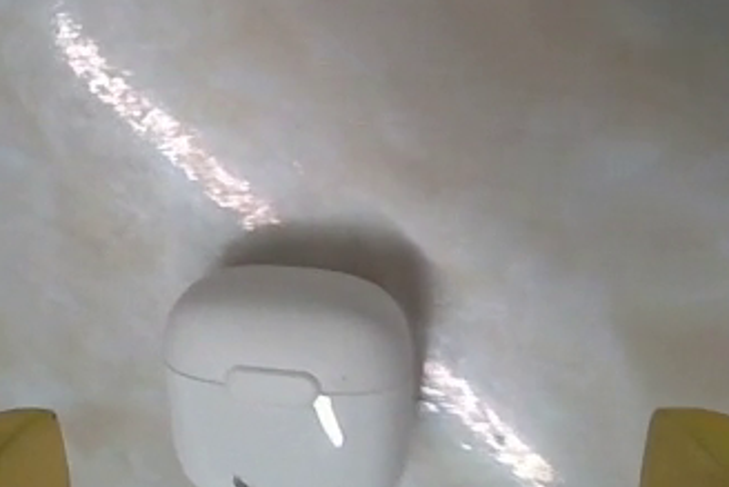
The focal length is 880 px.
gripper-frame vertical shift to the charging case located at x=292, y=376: 3.0 centimeters down
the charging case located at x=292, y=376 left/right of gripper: left
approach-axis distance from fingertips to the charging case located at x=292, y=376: 4.5 centimeters
